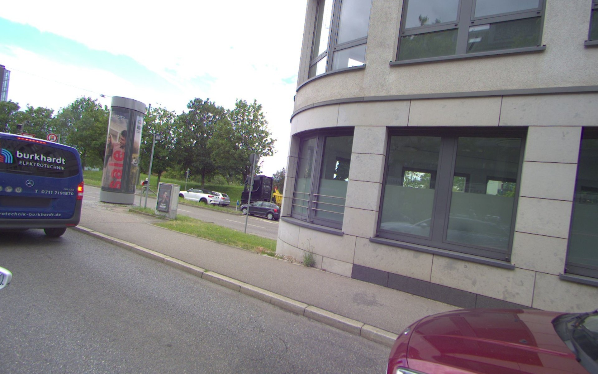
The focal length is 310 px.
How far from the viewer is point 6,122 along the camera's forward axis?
4839 cm

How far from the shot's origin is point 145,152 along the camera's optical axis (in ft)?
128

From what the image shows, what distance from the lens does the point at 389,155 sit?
5733 millimetres

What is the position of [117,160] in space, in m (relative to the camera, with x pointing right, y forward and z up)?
(-8.48, 14.26, 1.57)

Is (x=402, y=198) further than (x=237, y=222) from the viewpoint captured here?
No

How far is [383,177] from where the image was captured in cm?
570

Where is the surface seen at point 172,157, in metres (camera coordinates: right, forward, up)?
(-16.37, 39.41, 4.66)

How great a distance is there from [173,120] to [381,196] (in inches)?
1583

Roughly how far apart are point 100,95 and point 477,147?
41.7 metres

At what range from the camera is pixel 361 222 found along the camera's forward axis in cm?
570

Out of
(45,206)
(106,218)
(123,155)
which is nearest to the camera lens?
(45,206)

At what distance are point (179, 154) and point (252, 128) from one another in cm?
1480

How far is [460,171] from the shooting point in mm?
5131

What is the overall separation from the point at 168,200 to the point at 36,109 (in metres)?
55.0

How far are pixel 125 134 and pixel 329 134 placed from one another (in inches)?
464

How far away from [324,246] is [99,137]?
46.4 m

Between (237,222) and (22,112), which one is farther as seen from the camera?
(22,112)

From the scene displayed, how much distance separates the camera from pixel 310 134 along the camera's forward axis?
7.13m

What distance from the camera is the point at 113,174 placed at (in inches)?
561

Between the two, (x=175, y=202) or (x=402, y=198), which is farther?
(x=175, y=202)

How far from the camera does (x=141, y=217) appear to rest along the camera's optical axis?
10280 millimetres

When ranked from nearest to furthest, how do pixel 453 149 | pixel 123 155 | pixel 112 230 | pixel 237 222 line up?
pixel 453 149
pixel 112 230
pixel 123 155
pixel 237 222

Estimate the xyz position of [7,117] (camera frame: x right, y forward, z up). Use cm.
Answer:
(-4631, 4870, 1189)
